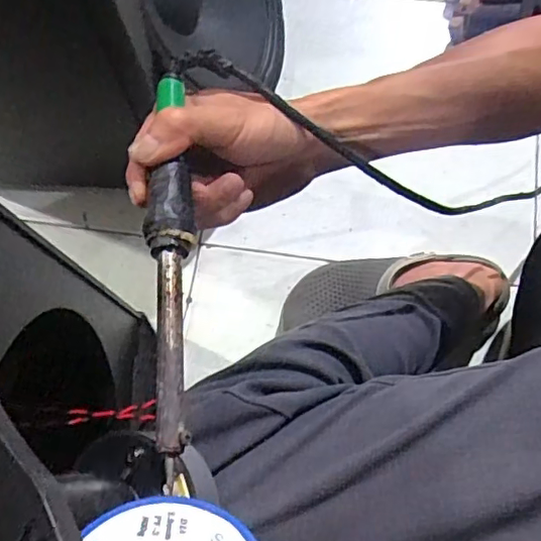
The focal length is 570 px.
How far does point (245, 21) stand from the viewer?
2.174ft

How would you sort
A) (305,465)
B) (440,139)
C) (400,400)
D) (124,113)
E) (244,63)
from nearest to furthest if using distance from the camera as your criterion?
(305,465) < (400,400) < (440,139) < (124,113) < (244,63)

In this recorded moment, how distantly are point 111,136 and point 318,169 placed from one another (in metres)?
0.295

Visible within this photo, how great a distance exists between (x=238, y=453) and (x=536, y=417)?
0.568ft

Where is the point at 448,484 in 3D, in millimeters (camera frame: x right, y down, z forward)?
(93, 112, 299)

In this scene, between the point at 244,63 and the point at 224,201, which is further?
the point at 244,63

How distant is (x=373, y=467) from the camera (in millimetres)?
295

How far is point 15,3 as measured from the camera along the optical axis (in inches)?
16.17

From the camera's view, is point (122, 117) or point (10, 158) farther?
point (10, 158)

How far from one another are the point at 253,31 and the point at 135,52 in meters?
0.244

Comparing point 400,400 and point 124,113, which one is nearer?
point 400,400

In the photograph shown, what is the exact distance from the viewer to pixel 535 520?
0.297 m

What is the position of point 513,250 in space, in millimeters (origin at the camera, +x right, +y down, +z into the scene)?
(286, -23, 674)

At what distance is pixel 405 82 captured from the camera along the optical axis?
14.37 inches

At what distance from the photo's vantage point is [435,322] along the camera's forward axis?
0.448 m

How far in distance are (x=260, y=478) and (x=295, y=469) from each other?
0.73 inches

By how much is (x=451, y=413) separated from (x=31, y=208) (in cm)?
59.3

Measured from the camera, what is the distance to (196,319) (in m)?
0.672

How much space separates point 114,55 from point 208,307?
12.27 inches

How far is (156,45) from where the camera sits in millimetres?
527

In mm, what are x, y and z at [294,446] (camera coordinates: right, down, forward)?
(12, 92, 299)

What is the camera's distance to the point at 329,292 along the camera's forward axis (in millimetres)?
626

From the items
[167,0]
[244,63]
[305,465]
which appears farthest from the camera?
[244,63]
